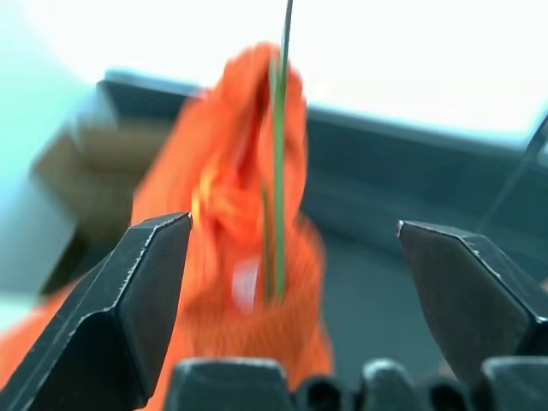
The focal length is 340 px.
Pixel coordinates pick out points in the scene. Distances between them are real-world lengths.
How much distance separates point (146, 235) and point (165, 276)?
0.011 metres

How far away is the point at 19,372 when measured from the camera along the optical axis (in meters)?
0.053

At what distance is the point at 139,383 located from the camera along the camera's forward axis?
6.6cm

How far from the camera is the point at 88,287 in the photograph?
0.062 meters

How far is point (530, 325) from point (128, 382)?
74 millimetres

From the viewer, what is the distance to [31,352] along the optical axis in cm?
5.5

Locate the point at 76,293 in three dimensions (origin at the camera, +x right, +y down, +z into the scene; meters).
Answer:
(-0.036, 0.016, 0.062)

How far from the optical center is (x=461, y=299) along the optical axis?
74mm

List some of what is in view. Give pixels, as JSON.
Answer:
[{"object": "thin green wire hanger", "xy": [280, 172]}, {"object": "bunched shorts", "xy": [231, 172]}]

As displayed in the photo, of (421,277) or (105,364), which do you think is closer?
(105,364)

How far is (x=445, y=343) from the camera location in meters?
0.081

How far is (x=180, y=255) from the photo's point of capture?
0.091 metres

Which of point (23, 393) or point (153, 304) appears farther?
point (153, 304)

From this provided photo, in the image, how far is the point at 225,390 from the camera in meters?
0.051

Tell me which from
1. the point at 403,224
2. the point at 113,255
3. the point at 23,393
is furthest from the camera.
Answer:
the point at 403,224

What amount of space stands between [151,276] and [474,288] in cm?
6.7

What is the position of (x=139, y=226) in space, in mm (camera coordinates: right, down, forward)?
(-32, 5, 82)
